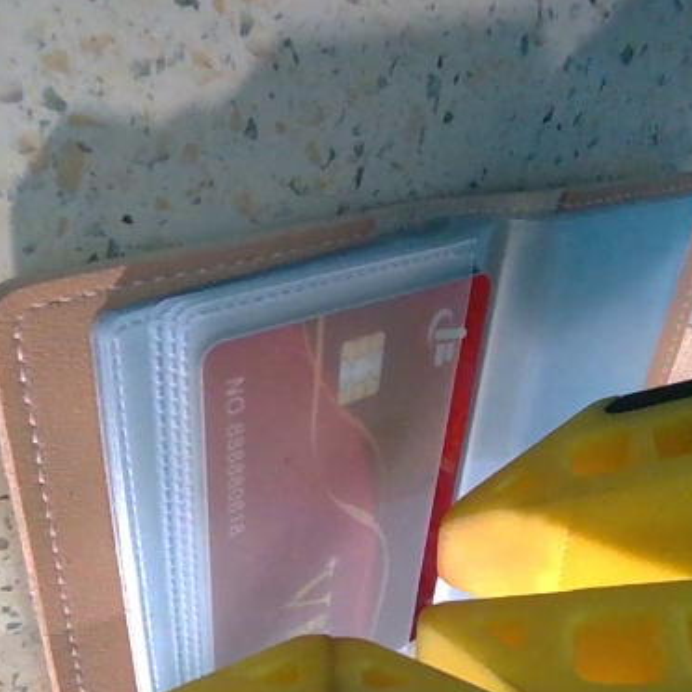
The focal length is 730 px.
Vertical direction of the red credit card from the card holder @ (594, 300) in the frame: down
Horizontal move in the image needed to bring the red credit card to the card holder @ (594, 300): right.
